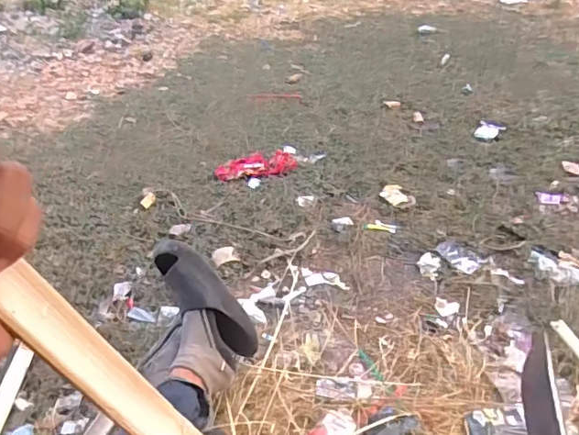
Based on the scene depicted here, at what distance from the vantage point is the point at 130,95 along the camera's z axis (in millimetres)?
2292

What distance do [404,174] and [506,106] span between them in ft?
2.346

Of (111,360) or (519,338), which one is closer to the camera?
(111,360)

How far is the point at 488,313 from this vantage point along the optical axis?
125.6 cm

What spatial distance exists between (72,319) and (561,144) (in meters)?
1.976

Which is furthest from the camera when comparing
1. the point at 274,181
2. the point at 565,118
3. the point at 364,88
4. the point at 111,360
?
the point at 364,88

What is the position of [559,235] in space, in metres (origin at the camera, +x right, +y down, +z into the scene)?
(0.751, 0.050, 1.491)

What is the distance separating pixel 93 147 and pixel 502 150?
145.0 cm

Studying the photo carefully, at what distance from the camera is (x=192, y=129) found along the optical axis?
1948mm

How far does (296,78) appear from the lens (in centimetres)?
235.3

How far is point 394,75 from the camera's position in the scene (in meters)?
2.385

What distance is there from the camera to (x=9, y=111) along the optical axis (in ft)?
6.921

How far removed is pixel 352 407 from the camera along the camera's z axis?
3.324 feet

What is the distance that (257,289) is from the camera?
1304 mm

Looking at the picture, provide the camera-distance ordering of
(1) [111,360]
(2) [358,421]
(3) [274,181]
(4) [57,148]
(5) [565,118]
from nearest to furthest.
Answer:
(1) [111,360]
(2) [358,421]
(3) [274,181]
(4) [57,148]
(5) [565,118]

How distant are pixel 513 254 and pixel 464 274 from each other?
0.158 m

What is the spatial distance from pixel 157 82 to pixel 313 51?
32.61 inches

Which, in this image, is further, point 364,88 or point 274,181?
point 364,88

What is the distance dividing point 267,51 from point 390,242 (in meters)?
1.625

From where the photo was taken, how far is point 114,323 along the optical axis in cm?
116.8

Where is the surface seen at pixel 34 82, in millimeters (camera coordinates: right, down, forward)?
(-1213, -642, 2425)

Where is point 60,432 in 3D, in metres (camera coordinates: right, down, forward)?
(-0.418, 0.393, 0.934)

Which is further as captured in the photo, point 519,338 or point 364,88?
point 364,88
